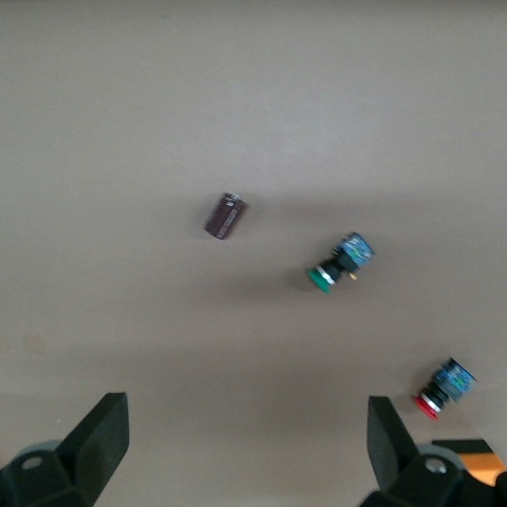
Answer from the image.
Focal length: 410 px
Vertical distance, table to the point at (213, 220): 23 mm.
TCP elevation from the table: 359 mm.
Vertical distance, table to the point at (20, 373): 0 mm.
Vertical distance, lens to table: 506 mm.
